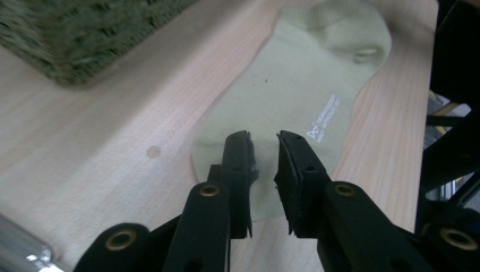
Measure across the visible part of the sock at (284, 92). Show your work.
True size ~ 7.9 cm
Endpoints: (249, 67), (345, 135)
Size in pixels = sqrt((345 - 249)**2 + (135 - 67)**2) = 118 px
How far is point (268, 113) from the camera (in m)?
0.151
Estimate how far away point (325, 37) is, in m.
0.198
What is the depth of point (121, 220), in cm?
10.2
